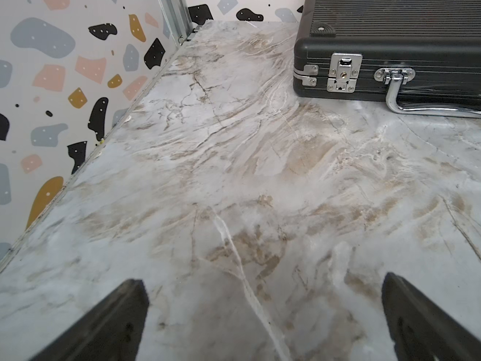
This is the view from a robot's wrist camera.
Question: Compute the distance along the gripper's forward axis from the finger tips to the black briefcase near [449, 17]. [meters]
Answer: 0.206 m or so.

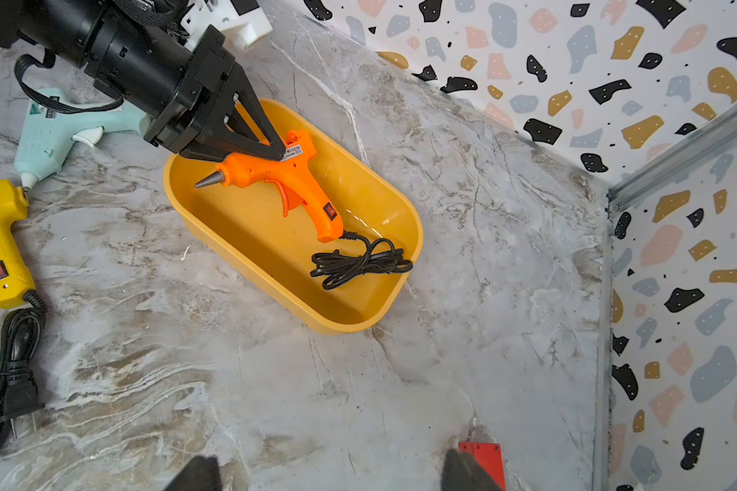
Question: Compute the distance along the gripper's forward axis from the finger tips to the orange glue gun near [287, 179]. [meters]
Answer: 0.288 m or so.

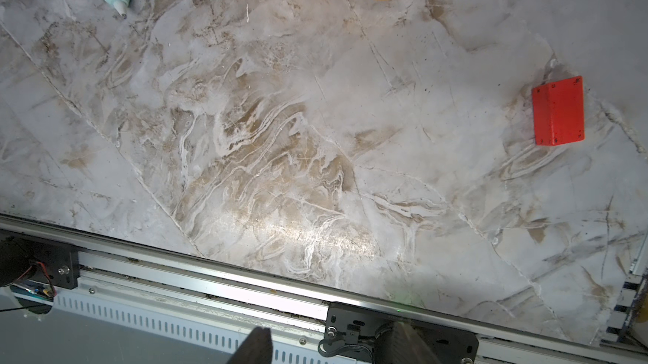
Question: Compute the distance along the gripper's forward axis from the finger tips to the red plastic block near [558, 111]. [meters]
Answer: 0.194 m or so.

